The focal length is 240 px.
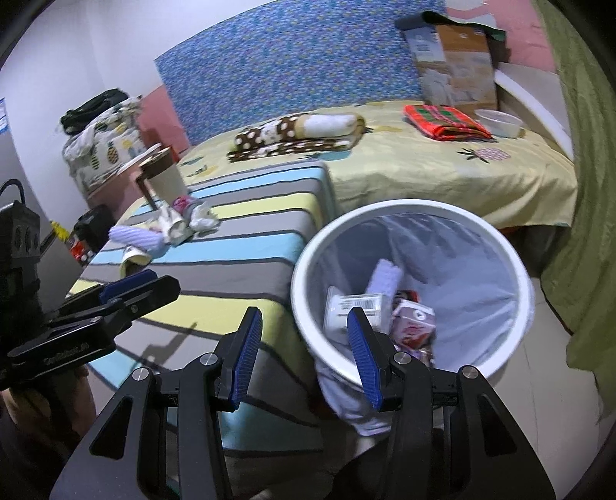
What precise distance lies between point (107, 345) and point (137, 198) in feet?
4.38

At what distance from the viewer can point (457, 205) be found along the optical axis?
50.2 centimetres

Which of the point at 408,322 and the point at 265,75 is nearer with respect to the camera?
the point at 408,322

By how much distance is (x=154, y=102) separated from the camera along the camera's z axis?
4.107ft

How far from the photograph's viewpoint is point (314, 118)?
0.69 m

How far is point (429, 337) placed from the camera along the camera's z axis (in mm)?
263

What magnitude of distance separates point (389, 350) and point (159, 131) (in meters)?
2.01

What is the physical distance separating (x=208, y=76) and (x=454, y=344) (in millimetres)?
1765

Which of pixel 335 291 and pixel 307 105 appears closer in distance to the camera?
pixel 335 291

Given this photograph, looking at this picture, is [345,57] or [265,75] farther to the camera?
[265,75]

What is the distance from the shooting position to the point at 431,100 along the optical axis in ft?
3.12

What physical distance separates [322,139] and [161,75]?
1452mm

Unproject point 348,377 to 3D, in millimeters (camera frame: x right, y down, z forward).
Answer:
(33, 85, 149)

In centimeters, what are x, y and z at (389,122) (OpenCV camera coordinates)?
(37.4, -56.2, 84.2)

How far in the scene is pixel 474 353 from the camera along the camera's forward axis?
17.3 centimetres

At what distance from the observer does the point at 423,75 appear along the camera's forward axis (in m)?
0.89

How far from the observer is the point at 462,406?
5.1 centimetres
